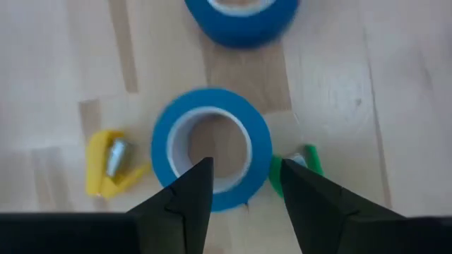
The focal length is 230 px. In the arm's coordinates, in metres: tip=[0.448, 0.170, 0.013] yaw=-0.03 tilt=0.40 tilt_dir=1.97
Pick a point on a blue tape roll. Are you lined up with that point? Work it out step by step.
Blue tape roll: at (211, 144)
Where the gripper would land: (248, 166)
Error right in the picture: about -0.024 m
Error up in the picture: about 0.009 m
Picture right, in the arm's axes = (cos(yaw), sin(yaw)) = (cos(-0.03), sin(-0.03)) = (1.000, -0.030)
Picture up, in the arm's axes = (-sin(yaw), cos(yaw)) = (0.030, 1.000)
Move = error right * picture right + error up * picture up = -0.024 * (1.000, -0.030) + 0.009 * (0.030, 1.000) = (-0.024, 0.010) m
New position = tip + move = (0.448, 0.170) + (-0.024, 0.010) = (0.424, 0.180) m
Length of the move = sqrt((-0.024)^2 + 0.010^2) = 0.026 m
Lined up (within 0.02 m)? 0.026 >= 0.02, so no
